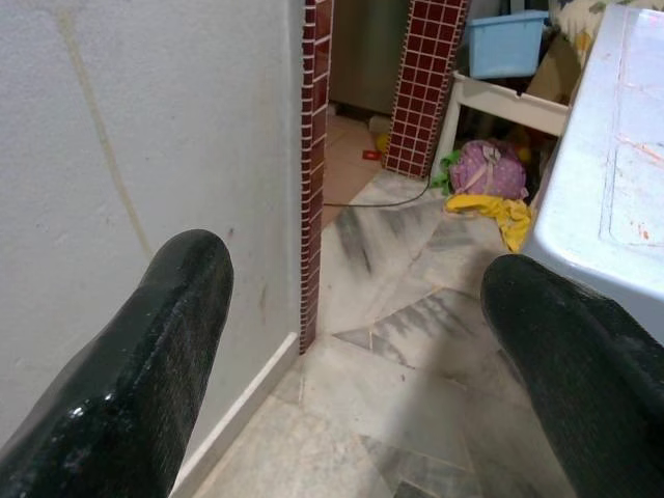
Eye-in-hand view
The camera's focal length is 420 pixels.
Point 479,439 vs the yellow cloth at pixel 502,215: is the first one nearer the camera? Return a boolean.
True
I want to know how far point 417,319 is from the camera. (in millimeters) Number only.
1108
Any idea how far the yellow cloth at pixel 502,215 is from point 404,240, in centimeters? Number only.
38.4
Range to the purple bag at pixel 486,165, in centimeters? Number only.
145.1
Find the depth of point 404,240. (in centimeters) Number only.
133.9
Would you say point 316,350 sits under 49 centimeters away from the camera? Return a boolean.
False
